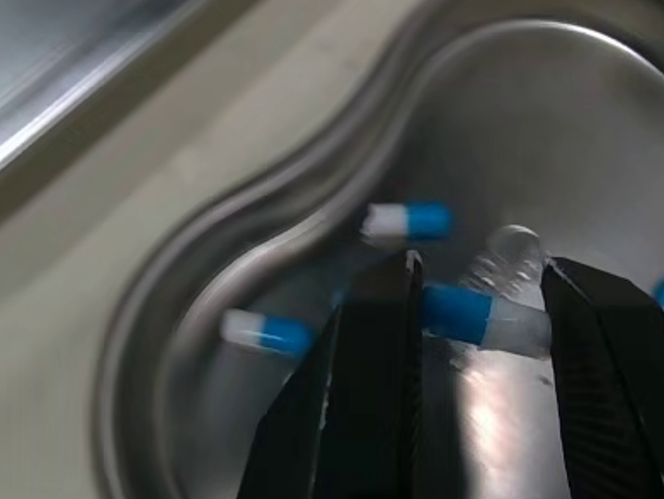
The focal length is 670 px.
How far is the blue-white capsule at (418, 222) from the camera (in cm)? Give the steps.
True size ≈ 2.1 cm
Opposite edges: (363, 222), (450, 222)
Size in the image = 450 − 363 = 87 px
Depth = focal length × true size ÷ size in the image = 670 × 2.1 ÷ 87 = 16.2 cm
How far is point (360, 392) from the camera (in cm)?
6.6
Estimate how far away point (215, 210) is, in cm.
13.9
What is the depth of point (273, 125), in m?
0.17
